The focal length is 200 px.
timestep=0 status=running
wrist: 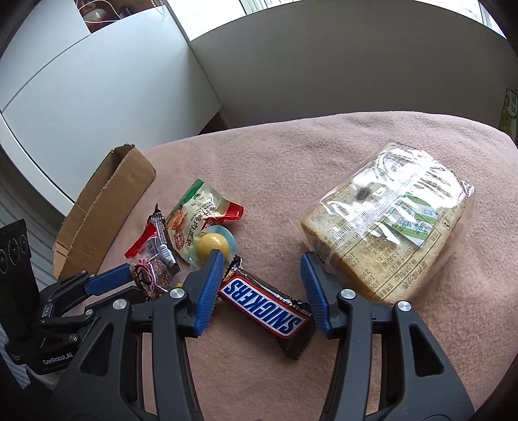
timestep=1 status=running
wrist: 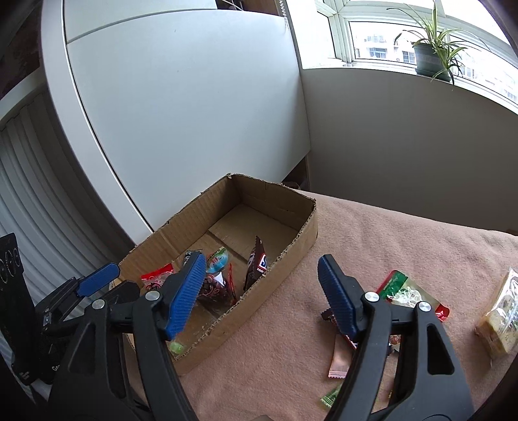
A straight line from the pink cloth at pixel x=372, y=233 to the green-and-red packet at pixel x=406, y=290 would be 0.097 m long.
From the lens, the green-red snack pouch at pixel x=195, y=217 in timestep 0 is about 0.181 m away.
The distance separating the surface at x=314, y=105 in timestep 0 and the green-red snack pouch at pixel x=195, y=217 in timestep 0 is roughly 0.589 m.
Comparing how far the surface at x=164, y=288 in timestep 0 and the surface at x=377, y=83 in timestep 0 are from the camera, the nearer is the surface at x=164, y=288 in timestep 0.
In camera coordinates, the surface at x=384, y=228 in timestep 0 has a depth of 0.087 m.
